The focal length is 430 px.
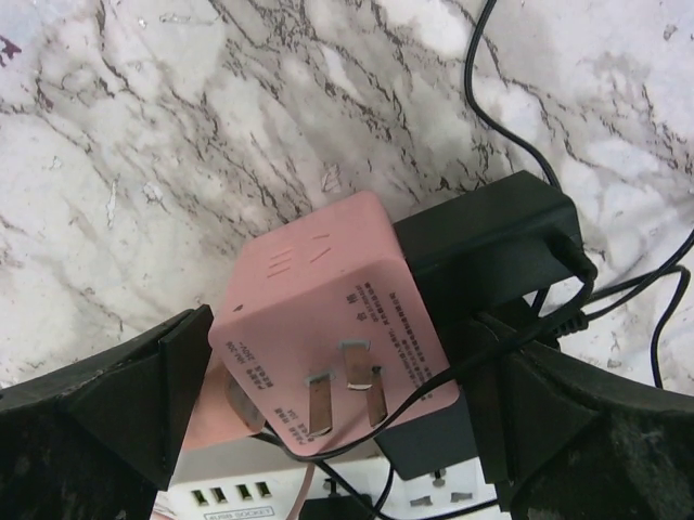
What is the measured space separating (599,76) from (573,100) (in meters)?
0.011

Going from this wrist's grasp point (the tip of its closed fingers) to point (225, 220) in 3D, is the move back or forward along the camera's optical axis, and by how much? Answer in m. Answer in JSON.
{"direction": "forward", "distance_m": 0.019}

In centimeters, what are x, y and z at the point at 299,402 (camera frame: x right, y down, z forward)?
(-1.5, 4.3, 13.0)

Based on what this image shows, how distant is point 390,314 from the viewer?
117 mm

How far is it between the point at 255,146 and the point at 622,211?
14.6 cm

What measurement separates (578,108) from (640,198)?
0.155 ft

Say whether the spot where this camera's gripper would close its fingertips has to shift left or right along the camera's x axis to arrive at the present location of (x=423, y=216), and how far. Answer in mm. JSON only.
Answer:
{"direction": "right", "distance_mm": 31}

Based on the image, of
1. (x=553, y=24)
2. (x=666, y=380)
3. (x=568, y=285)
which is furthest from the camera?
(x=666, y=380)

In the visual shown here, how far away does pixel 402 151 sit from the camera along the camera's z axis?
6.16 inches

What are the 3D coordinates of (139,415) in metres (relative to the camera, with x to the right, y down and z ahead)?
(-0.049, 0.035, 0.098)

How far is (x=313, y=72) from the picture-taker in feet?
0.472

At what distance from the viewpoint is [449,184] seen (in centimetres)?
16.3

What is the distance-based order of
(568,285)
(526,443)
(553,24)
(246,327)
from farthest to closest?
(568,285)
(553,24)
(246,327)
(526,443)

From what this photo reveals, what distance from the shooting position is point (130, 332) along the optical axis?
0.192 meters

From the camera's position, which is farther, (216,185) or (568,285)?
(568,285)

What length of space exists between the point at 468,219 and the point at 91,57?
136 mm

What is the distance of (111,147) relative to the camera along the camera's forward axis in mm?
154

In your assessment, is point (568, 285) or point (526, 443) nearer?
point (526, 443)

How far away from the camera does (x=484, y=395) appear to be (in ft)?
0.389

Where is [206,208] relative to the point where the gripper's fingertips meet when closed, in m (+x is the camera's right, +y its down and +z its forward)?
(-0.050, -0.041, 0.016)

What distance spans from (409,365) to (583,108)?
11.1 centimetres

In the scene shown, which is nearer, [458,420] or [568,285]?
[458,420]

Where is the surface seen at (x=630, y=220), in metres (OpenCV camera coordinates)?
(0.114, -0.017, 0.170)

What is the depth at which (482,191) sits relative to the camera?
0.146 m

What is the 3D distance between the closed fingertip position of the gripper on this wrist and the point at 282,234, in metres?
0.036

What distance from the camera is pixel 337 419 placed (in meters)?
0.133

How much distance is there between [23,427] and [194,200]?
112mm
